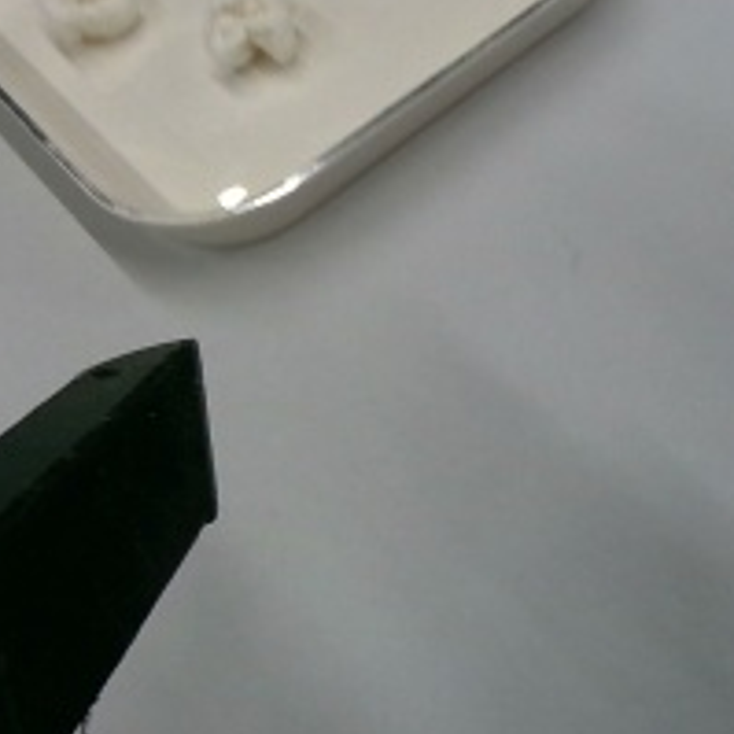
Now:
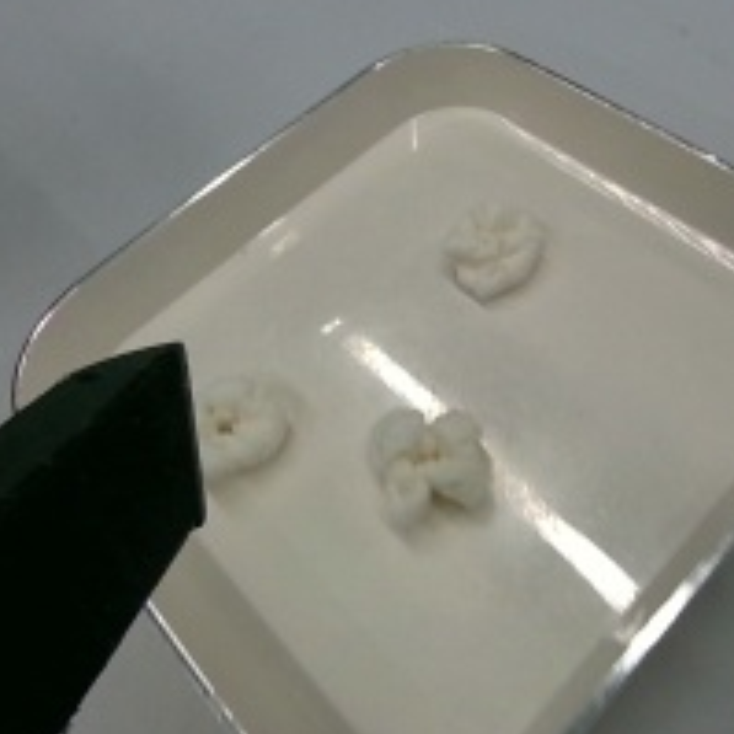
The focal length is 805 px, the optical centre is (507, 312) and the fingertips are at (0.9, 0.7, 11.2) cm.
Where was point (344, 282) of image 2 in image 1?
out of view
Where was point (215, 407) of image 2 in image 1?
out of view
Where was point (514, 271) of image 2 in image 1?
out of view
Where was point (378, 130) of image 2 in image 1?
out of view
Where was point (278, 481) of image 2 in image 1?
[128, 53]
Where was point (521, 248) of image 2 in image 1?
out of view
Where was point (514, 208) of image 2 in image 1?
out of view
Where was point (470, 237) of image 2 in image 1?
out of view
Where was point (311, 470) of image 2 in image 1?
[156, 47]
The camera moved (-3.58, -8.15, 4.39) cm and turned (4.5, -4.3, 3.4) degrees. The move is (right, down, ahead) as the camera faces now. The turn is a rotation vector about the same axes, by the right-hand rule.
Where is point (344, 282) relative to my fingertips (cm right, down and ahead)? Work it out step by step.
In image 1: out of view, so can't triangulate
Depth by eye ≈ 20.2 cm
Right of the camera = (x − centre x) × depth / focal length = (344 − 507) × 20.2 / 805 = -4.1 cm
Down from the camera = (y − centre y) × depth / focal length = (282 − 312) × 20.2 / 805 = -0.8 cm
From the fingertips = (right, down, depth) − fingertips = (-4.1, -0.8, 20.2) − (0.9, 0.7, 11.2) = (-5.0, -1.5, 9.0) cm
Would closing now pinch that exact spot? no
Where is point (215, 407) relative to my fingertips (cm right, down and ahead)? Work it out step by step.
In image 1: out of view, so can't triangulate
Depth by eye ≈ 17.3 cm
Right of the camera = (x − centre x) × depth / focal length = (215 − 507) × 17.3 / 805 = -6.3 cm
Down from the camera = (y − centre y) × depth / focal length = (407 − 312) × 17.3 / 805 = 2.0 cm
From the fingertips = (right, down, depth) − fingertips = (-6.3, 2.0, 17.3) − (0.9, 0.7, 11.2) = (-7.2, 1.3, 6.1) cm
Would closing now pinch that exact spot? no
